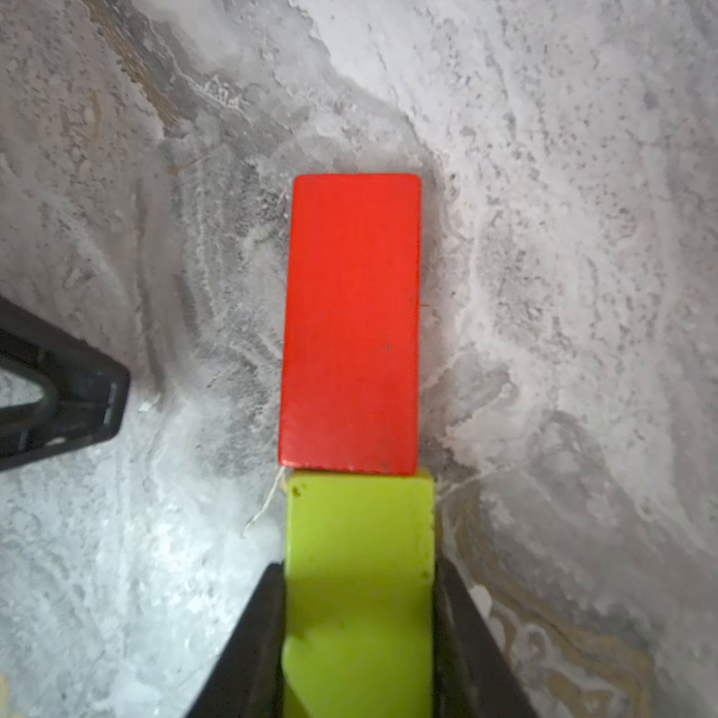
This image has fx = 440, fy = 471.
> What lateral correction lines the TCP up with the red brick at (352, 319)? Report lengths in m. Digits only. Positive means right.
-0.003
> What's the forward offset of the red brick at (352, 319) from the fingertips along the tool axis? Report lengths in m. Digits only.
0.023
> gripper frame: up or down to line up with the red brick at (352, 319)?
up
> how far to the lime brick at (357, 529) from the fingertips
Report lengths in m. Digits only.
0.019
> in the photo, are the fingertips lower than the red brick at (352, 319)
yes
